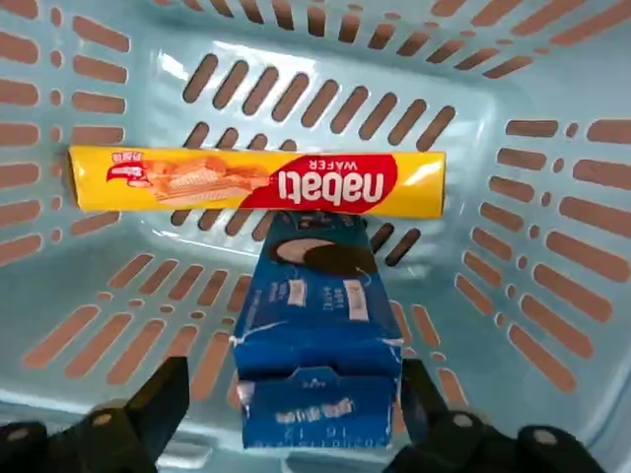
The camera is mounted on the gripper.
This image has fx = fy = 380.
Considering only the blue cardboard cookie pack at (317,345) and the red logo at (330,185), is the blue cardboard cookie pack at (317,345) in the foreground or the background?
The foreground
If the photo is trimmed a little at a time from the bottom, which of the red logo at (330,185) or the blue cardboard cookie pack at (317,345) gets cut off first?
The blue cardboard cookie pack
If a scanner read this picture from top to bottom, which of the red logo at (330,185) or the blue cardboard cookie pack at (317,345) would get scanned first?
The red logo
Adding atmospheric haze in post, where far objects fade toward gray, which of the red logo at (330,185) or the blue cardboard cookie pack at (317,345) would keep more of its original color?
The blue cardboard cookie pack
